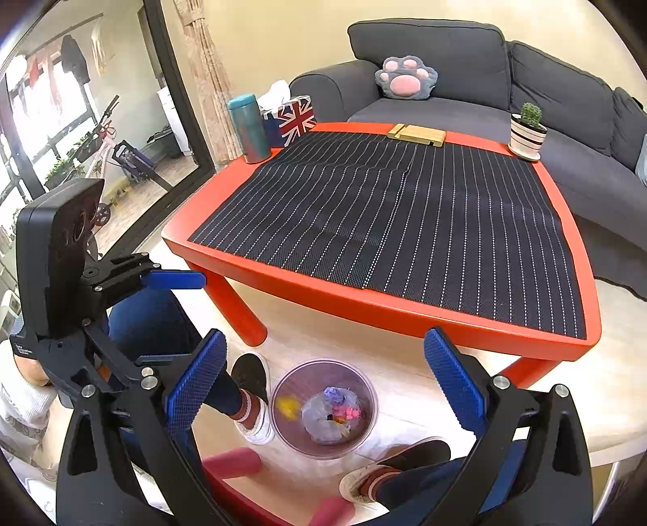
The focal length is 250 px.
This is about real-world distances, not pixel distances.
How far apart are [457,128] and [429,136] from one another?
0.911 feet

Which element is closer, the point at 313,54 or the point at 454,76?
the point at 454,76

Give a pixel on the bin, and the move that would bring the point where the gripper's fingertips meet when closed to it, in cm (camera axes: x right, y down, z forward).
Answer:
(365, 389), offset (8.5, 21.9, 32.3)

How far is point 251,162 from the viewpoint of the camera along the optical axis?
51.9 cm

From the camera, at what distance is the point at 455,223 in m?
0.296

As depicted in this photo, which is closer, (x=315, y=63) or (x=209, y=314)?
(x=209, y=314)

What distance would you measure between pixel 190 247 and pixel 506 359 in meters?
0.831

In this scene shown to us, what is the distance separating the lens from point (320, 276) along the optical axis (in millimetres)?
274

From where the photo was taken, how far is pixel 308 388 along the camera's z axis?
0.547 metres

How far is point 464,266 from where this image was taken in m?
0.249

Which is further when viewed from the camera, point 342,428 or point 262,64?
point 262,64

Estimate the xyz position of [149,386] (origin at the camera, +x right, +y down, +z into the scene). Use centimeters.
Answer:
(-5.9, 4.2, 6.2)

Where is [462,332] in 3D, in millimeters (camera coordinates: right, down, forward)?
(138, 69, 212)

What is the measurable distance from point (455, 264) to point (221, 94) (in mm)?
1560

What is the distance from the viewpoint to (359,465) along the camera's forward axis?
464 mm

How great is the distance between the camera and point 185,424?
0.207ft

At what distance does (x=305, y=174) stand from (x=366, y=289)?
0.876 feet

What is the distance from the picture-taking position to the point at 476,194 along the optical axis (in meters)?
0.325
